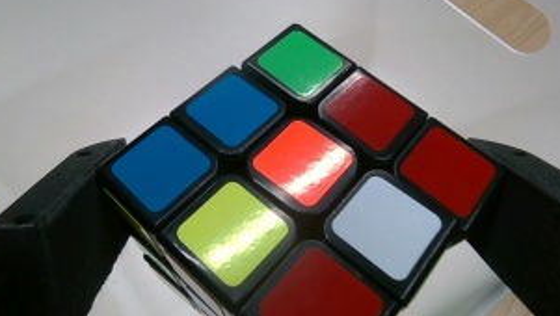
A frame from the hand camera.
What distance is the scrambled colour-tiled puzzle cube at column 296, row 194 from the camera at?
7.5 centimetres from the camera.
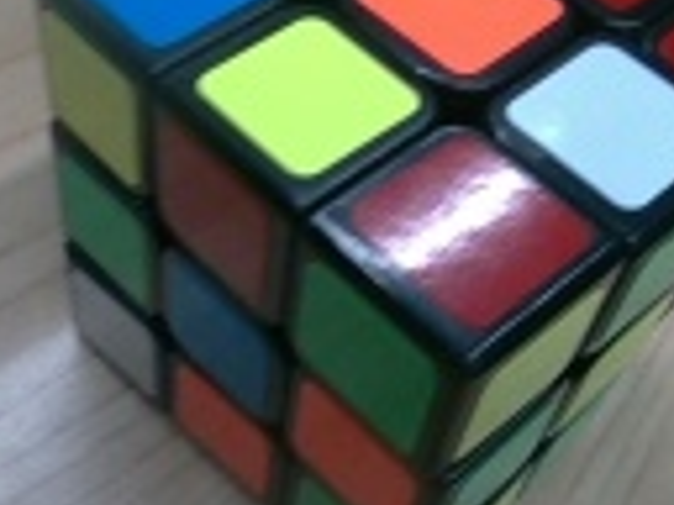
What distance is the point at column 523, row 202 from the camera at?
9.6 centimetres from the camera.
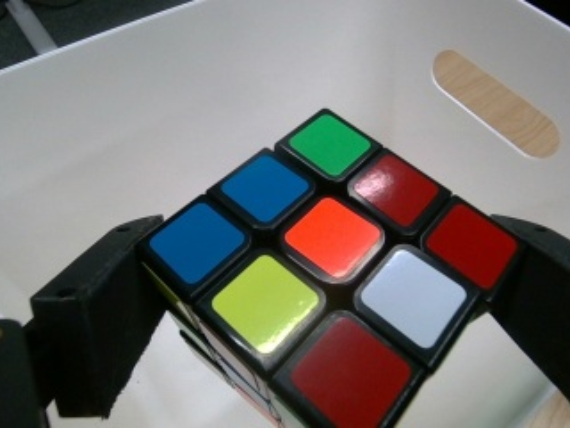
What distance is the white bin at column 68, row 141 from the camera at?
17.0 centimetres from the camera.
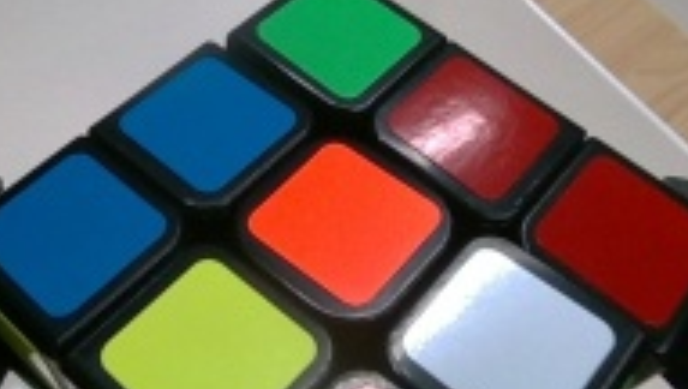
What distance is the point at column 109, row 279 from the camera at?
7.3 centimetres from the camera.
